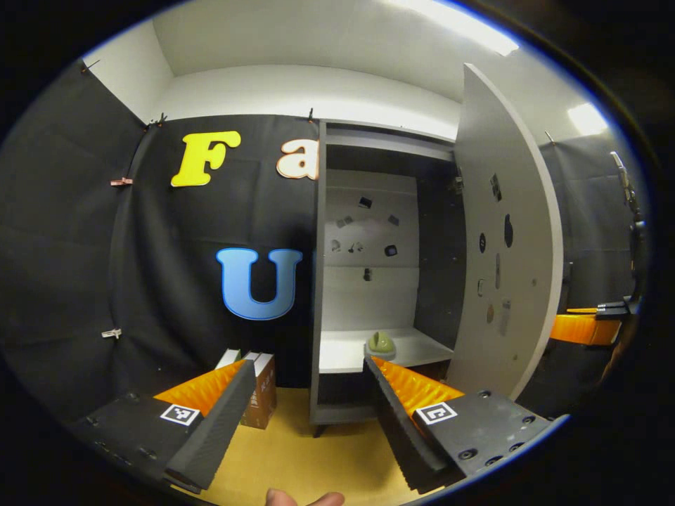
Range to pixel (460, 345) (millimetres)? Roughly 471 mm.
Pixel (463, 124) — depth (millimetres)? Roughly 458 mm.
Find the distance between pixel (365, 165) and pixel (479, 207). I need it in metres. Roughly 0.399 m.
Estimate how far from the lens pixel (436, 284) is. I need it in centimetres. Roughly 68.0 cm.
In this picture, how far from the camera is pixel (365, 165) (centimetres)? Roughly 69.6 cm.
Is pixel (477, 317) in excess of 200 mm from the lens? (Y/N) Y.
